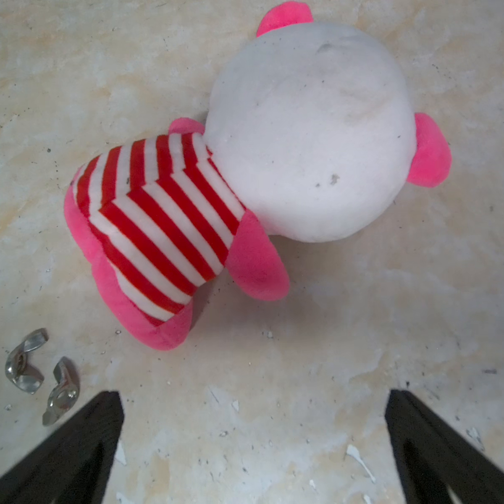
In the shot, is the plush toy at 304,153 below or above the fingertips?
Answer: above
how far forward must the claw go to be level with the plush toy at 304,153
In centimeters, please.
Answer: 6.4
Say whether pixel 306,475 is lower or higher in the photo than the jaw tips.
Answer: lower
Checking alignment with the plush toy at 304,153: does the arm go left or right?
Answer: right
